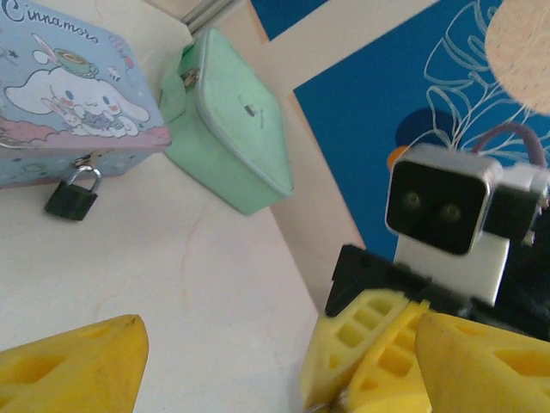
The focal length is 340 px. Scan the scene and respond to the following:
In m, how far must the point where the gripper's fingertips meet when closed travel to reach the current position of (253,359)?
0.384

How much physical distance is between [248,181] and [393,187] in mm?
350

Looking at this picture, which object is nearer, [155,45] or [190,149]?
[190,149]

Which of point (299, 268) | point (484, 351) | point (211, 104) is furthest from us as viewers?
point (299, 268)

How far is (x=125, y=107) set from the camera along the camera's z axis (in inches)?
12.29

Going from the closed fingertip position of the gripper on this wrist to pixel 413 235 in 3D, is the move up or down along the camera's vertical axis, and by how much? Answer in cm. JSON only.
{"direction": "up", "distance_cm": 2.1}

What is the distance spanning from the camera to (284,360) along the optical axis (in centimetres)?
49.9

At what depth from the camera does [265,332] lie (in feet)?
1.593

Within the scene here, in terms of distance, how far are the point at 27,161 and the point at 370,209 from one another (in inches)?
21.99

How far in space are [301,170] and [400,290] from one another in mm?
551

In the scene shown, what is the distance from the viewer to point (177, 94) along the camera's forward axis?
0.450 metres

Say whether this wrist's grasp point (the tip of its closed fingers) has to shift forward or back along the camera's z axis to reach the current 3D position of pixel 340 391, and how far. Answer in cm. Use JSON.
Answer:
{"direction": "forward", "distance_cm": 2.3}

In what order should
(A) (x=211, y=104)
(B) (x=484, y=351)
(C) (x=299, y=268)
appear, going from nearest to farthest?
(B) (x=484, y=351) → (A) (x=211, y=104) → (C) (x=299, y=268)

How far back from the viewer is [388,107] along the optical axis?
627 mm

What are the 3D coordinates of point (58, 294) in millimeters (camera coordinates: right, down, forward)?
(-173, 71, 268)

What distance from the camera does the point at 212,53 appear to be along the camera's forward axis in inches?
19.79

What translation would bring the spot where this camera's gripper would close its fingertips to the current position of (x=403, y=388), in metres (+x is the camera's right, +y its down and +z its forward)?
(0.042, 0.027, 0.020)

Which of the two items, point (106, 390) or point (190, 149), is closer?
point (106, 390)

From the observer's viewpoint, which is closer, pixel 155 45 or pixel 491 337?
pixel 491 337

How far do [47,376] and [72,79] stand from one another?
277mm

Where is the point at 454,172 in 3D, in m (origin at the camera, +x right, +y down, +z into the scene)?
(0.077, -0.014, 0.144)

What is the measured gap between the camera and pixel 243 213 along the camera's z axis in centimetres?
56.6

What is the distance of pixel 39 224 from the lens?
0.909 ft

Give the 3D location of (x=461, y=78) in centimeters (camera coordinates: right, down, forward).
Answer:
(32.1, -22.0, 57.9)

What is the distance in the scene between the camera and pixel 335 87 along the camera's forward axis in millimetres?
657

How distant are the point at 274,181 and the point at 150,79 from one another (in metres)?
0.237

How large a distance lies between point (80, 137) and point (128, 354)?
22.3cm
